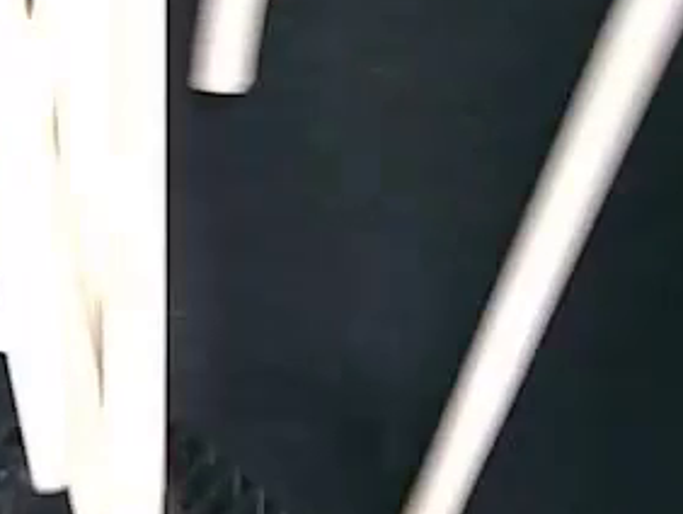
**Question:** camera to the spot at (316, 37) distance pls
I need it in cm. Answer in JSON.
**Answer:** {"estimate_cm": 14.5}

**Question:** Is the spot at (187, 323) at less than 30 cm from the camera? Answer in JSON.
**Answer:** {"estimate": true}

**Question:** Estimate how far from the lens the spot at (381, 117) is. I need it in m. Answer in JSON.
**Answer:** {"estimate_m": 0.151}

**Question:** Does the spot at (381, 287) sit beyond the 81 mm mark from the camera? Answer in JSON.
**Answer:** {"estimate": true}

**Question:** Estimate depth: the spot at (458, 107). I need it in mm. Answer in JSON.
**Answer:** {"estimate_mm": 153}

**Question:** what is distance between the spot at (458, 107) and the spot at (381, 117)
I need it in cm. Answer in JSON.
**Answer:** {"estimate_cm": 1.1}

